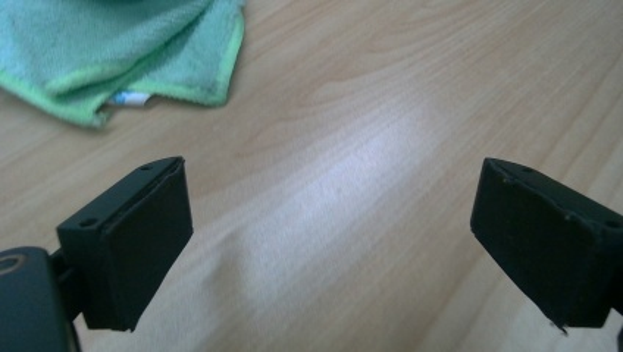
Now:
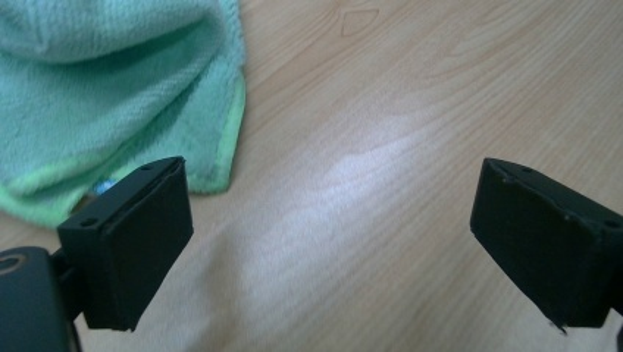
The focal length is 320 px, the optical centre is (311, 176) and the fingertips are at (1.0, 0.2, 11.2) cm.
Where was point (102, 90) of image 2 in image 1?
[122, 12]
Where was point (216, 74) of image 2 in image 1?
[219, 9]
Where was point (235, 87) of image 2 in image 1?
[235, 22]
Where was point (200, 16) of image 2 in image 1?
out of view
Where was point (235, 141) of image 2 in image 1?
[233, 64]
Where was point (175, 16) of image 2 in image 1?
out of view
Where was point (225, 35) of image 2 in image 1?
out of view
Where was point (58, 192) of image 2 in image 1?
[84, 96]
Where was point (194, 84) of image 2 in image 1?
[200, 17]
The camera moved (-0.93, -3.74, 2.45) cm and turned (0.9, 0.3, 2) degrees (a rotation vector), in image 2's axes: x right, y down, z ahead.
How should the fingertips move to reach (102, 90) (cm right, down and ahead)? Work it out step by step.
Same point in image 1: (122, 12)
Lens distortion: small
With the camera's turn undone = (122, 12) rotated by (-0.9, -0.3, -2) degrees = (116, 24)
Disparity in y = 24 - 90 = -66 px
Pixels from centre = 24 - 176 = -152 px
Depth = (focal length * move down - pixels from centre * move ahead) / disparity = (320 * (-3.74) - (-152) * 2.45) / (-66) = (-1196.8 - (-372.4)) / (-66) = -824.4 / (-66) = 12.5 cm
Right of the camera = (x - centre x) * depth / focal length = (102 - 311) * 12.5 / 320 = -8.2 cm
Down from the camera = (y - centre y) * depth / focal length = (90 - 176) * 12.5 / 320 = -3.4 cm
From the fingertips = (right, down, depth) - fingertips = (-8.2, -3.4, 12.5) - (1.0, 0.2, 11.2) = (-9.2, -3.6, 1.3) cm
If I closed now, would that point be between the fingertips? no
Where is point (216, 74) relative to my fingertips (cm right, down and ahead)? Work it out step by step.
Same point in image 1: (219, 9)
Lens distortion: small
With the camera's turn undone = (219, 9) rotated by (-0.9, -0.3, -2) degrees = (212, 18)
Disparity in y = 18 - 74 = -56 px
Pixels from centre = 18 - 176 = -158 px
Depth = (focal length * move down - pixels from centre * move ahead) / disparity = (320 * (-3.74) - (-158) * 2.45) / (-56) = (-1196.8 - (-387.1)) / (-56) = -809.7 / (-56) = 14.5 cm
Right of the camera = (x - centre x) * depth / focal length = (216 - 311) * 14.5 / 320 = -4.3 cm
Down from the camera = (y - centre y) * depth / focal length = (74 - 176) * 14.5 / 320 = -4.6 cm
From the fingertips = (right, down, depth) - fingertips = (-4.3, -4.6, 14.5) - (1.0, 0.2, 11.2) = (-5.3, -4.8, 3.3) cm
If I closed now, would that point be between the fingertips? no
